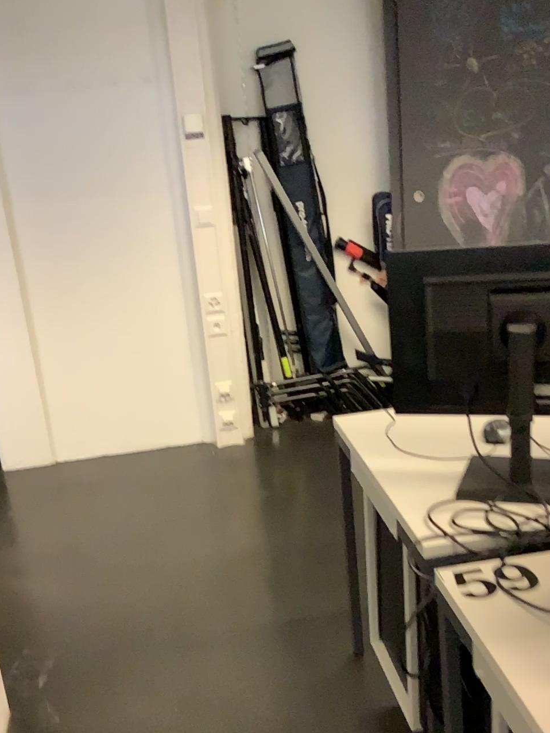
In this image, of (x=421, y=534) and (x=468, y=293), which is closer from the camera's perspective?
(x=421, y=534)

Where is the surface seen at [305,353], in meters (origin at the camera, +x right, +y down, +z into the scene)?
(0.15, -0.07, 4.72)

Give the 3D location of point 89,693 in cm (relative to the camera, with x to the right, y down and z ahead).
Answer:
(-52, 92, 253)

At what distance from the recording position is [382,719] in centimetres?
231

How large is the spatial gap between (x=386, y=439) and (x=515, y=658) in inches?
37.8

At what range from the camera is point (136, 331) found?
169 inches

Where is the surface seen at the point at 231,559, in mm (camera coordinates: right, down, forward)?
(-156, 697, 3257)

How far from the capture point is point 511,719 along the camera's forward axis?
1251mm

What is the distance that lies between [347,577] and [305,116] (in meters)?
2.61

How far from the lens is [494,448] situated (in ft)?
6.80

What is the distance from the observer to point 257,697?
2.45 m

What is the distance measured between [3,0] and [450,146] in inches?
80.3

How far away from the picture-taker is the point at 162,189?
413cm

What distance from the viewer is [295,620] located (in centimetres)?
283

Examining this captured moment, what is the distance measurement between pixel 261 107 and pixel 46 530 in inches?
86.6

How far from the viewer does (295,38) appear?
438 centimetres

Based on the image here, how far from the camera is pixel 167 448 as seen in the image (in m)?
4.44

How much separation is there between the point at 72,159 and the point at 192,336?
948mm

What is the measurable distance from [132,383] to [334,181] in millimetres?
1411
